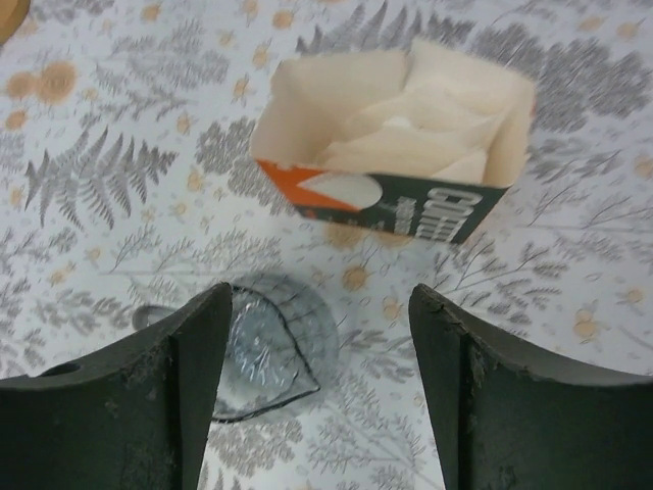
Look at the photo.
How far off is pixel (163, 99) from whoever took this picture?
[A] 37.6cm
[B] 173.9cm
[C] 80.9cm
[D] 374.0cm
A
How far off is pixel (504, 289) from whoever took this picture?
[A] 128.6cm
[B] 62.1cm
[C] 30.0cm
C
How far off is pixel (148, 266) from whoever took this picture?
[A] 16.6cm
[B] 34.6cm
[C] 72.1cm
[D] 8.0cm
B
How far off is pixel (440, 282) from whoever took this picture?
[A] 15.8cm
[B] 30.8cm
B
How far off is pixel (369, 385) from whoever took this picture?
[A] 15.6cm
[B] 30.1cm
B
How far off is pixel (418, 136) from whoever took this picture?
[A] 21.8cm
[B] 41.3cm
A
